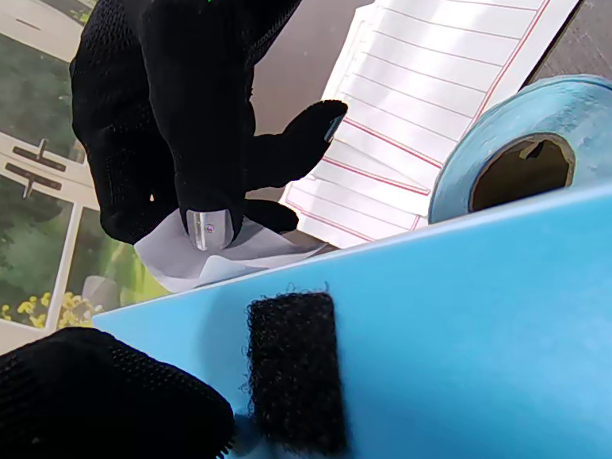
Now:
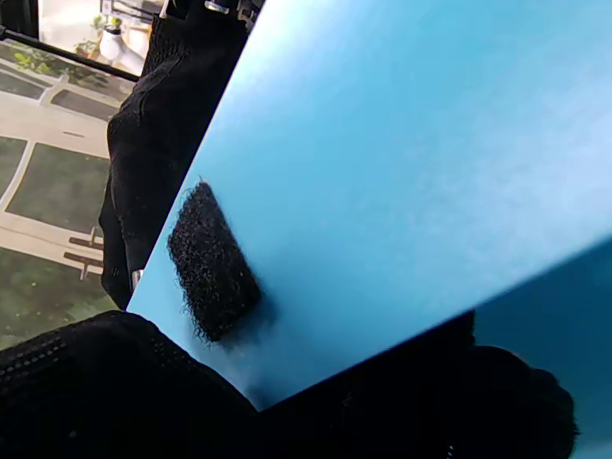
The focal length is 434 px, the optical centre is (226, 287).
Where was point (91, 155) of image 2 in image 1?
[47, 54]
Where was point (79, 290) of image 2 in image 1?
[21, 209]
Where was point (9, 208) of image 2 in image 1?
out of view
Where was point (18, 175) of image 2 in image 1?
out of view
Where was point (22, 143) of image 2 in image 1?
out of view
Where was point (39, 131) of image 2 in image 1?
out of view
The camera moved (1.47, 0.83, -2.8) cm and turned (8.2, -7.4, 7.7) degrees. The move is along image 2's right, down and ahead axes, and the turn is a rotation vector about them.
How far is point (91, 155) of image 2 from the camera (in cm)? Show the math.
In image 1: (47, 54)
Lens distortion: small
With the camera's turn undone = (47, 54) rotated by (-8.2, 7.4, -7.7) degrees = (95, 156)
Parallax in x = 95 - 91 = 4 px, too small to triangulate
Estimated depth ≈ 85.1 cm
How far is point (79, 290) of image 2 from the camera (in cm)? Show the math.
In image 1: (21, 209)
Lens distortion: small
With the camera's turn undone = (21, 209) rotated by (-8.2, 7.4, -7.7) degrees = (84, 297)
Parallax in y = 297 - 290 = 7 px, too small to triangulate
Estimated depth ≈ 61.3 cm
